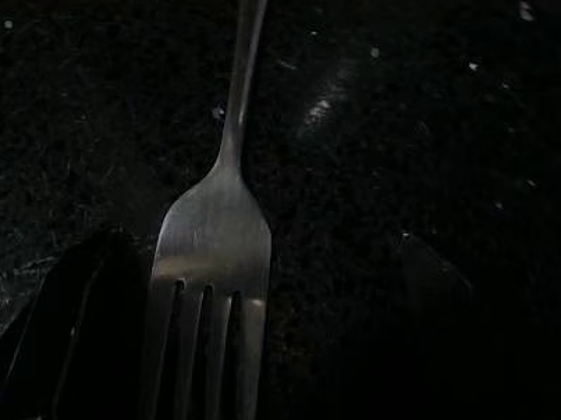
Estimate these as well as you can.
range to pixel (422,56)	13 centimeters
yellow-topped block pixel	no yellow-topped block visible
pixel (308,3) → pixel (386,159) length	4 centimeters
camera depth of the fork	10 centimeters
